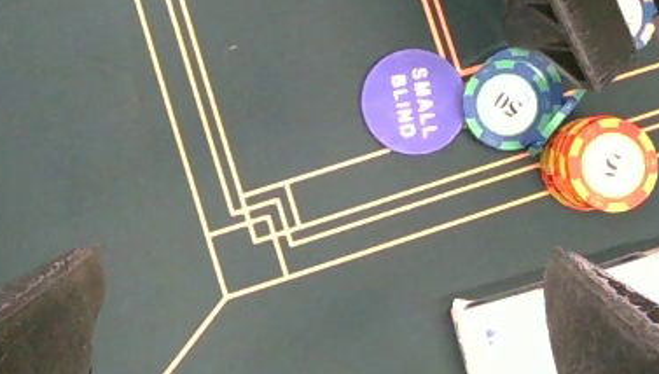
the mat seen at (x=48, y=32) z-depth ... 0.33 m
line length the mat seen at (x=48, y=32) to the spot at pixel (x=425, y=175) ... 0.18 m
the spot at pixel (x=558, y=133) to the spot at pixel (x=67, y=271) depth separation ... 0.19 m
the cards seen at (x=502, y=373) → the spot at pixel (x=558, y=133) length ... 0.11 m
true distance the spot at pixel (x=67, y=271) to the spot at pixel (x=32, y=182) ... 0.21 m
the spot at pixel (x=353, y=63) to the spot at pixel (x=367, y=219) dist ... 0.07 m
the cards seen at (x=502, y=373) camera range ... 0.32 m
